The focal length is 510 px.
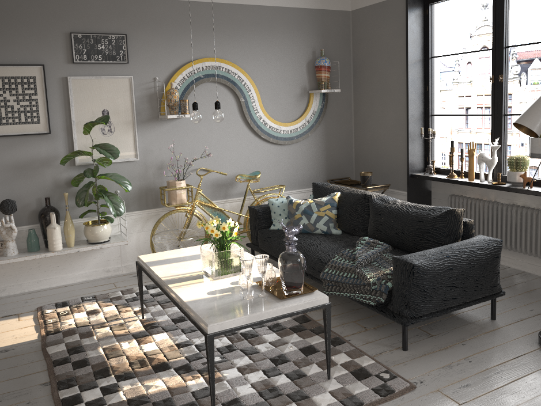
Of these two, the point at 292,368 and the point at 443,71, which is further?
the point at 443,71

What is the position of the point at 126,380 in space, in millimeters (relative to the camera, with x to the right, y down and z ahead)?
(-830, 1023, 3012)

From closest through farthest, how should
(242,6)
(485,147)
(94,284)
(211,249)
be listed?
(211,249)
(94,284)
(242,6)
(485,147)

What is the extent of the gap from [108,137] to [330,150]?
254 centimetres

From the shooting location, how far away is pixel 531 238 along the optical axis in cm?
443

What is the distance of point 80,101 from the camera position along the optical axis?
4589mm

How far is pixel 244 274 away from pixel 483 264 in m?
1.64

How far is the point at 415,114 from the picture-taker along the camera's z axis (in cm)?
522

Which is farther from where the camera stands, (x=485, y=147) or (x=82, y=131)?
(x=485, y=147)

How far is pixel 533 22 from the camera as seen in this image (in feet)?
118

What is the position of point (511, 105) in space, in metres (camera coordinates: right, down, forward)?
(18.43, -7.45, 38.52)

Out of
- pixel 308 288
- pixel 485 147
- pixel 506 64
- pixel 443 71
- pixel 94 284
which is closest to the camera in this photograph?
pixel 308 288

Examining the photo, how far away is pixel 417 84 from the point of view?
518 centimetres

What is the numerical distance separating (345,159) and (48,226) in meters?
3.35

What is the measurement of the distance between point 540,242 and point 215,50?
3.51 meters

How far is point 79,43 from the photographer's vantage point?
14.8ft

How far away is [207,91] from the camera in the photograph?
16.9 feet

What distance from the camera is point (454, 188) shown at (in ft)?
17.0

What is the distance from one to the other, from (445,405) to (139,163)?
3.45m

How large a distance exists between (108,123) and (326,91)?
2.32 metres

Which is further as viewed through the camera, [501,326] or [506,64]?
[506,64]

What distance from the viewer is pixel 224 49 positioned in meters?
5.18

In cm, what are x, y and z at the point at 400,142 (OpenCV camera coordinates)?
(138, -65, 540)
